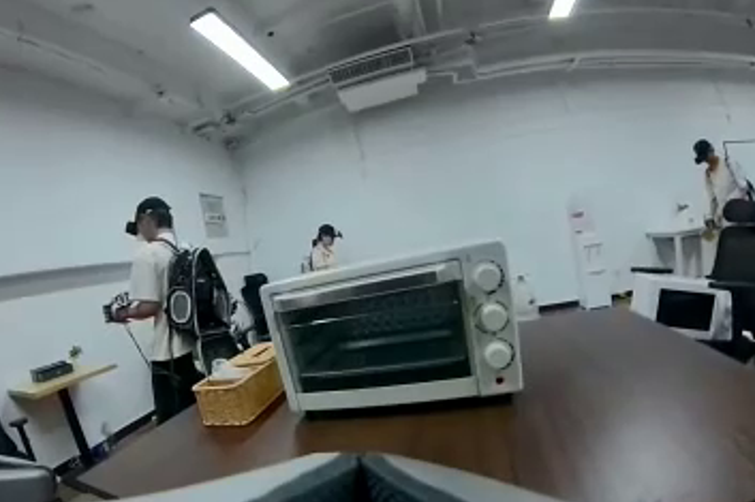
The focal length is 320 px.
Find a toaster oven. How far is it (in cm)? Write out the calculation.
Position in the image: (392, 325)
Edge pixels: (385, 261), (408, 405)
Size in pixels = √((408 − 385)² + (405 − 261)²) = 146 px
Real size ≈ 25.3 cm
Distance = focal length × real size / size in pixels = 320 × 25.3 / 146 = 55.5 cm
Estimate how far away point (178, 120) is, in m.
3.177
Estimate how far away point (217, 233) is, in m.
3.758
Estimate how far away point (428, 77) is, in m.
3.472
